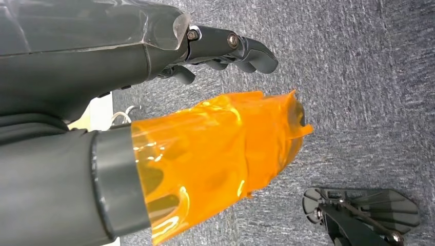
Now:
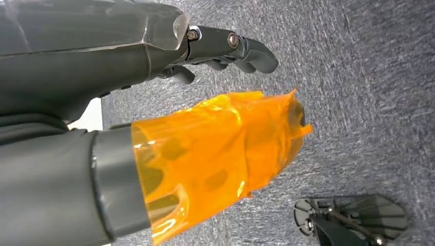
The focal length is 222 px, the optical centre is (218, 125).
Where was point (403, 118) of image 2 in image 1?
[430, 113]
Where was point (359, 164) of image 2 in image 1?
[375, 157]
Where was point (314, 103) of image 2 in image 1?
[334, 92]
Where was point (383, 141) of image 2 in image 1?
[404, 136]
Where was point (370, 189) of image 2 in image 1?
[384, 184]
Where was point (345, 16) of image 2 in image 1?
[379, 0]
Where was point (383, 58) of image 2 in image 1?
[417, 48]
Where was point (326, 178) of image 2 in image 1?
[339, 169]
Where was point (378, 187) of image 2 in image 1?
[393, 182]
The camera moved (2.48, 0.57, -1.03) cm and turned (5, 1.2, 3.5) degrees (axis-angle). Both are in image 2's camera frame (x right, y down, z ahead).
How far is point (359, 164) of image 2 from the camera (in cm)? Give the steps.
Same point in image 1: (375, 157)
Lens distortion: small
Without the rotation = (375, 157) rotated by (-5, -1.2, -3.5) degrees = (373, 167)
Disparity in x = 373 - 359 = 14 px
Pixels from centre = 373 - 218 = 155 px
Depth = (focal length * move right - pixels from centre * move ahead) / disparity = (222 * 2.48 - 155 * (-1.03)) / 14 = (550.56 - (-159.65)) / 14 = 710.21 / 14 = 50.7 cm
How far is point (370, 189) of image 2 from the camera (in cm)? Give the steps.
Same point in image 1: (384, 184)
Lens distortion: small
Without the rotation = (384, 184) rotated by (-5, -1.2, -3.5) degrees = (385, 194)
Disparity in x = 385 - 370 = 15 px
Pixels from centre = 385 - 218 = 167 px
Depth = (focal length * move right - pixels from centre * move ahead) / disparity = (222 * 2.48 - 167 * (-1.03)) / 15 = (550.56 - (-172.01)) / 15 = 722.57 / 15 = 48.2 cm
